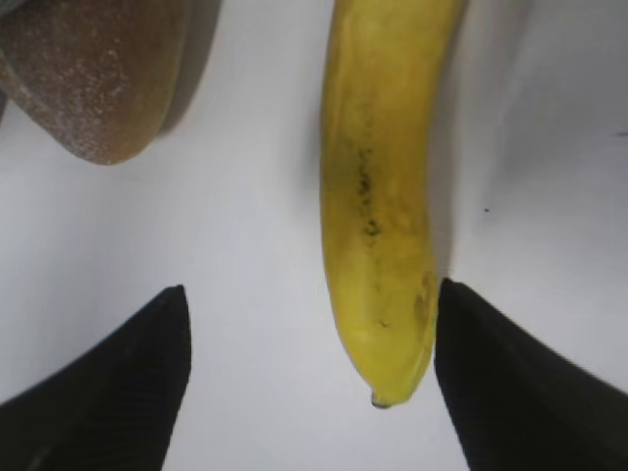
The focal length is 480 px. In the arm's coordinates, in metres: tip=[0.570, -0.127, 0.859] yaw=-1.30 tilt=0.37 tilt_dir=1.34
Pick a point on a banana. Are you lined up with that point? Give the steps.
Banana: at (383, 196)
Going straight down, the gripper lands at: (342, 275)
Error right in the image ~ 0.012 m
Error up in the image ~ 0.027 m
Image right, in the arm's axes = (cos(yaw), sin(yaw)) = (cos(-1.30), sin(-1.30)) = (0.267, -0.964)
Image up, in the arm's axes = (-sin(yaw), cos(yaw)) = (0.964, 0.267)
Move = error right * image right + error up * image up = 0.012 * (0.267, -0.964) + 0.027 * (0.964, 0.267) = (0.029, -0.004) m
New position = tip + move = (0.570, -0.127) + (0.029, -0.004) = (0.599, -0.131) m
Distance to move = sqrt(0.029**2 + (-0.004)**2) = 0.029 m
Lined up (within 0.02 m)? 0.029 >= 0.02, so no
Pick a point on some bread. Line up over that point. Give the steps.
Bread: at (99, 79)
Going straight down, the gripper lands at: (342, 275)
Error right in the image ~ -0.072 m
Error up in the image ~ 0.058 m
Image right, in the arm's axes = (cos(yaw), sin(yaw)) = (cos(-1.30), sin(-1.30)) = (0.267, -0.964)
Image up, in the arm's axes = (-sin(yaw), cos(yaw)) = (0.964, 0.267)
Move = error right * image right + error up * image up = -0.072 * (0.267, -0.964) + 0.058 * (0.964, 0.267) = (0.037, 0.085) m
New position = tip + move = (0.570, -0.127) + (0.037, 0.085) = (0.607, -0.042) m
Distance to move = sqrt(0.037**2 + 0.085**2) = 0.093 m
Lined up to begin with (within 0.02 m)? 0.093 >= 0.02, so no
